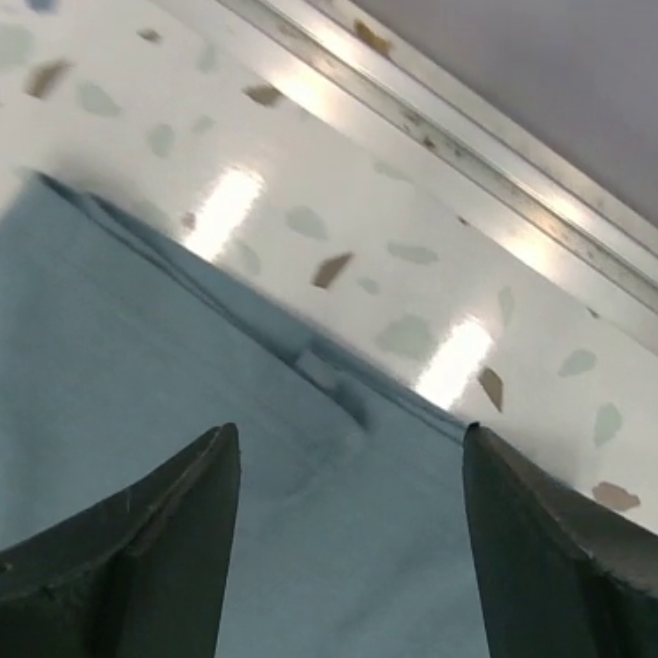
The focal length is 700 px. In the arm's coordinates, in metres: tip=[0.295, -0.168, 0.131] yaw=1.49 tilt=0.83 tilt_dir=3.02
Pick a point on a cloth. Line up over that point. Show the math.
Cloth: at (87, 345)
Spot straight below the gripper: (338, 395)
Offset right in the picture ≈ -0.092 m
Offset up in the picture ≈ 0.019 m
Picture right, in the arm's axes = (cos(yaw), sin(yaw)) = (cos(1.49), sin(1.49)) = (0.081, 0.997)
Picture up, in the arm's axes = (-sin(yaw), cos(yaw)) = (-0.997, 0.081)
Move = offset right × picture right + offset up × picture up = -0.092 × (0.081, 0.997) + 0.019 × (-0.997, 0.081) = (-0.026, -0.090) m
New position = tip + move = (0.295, -0.168) + (-0.026, -0.090) = (0.269, -0.258) m
Distance to move = √((-0.026)² + (-0.090)²) = 0.094 m
Lined up already (within 0.02 m)? 0.094 ≥ 0.02, so no
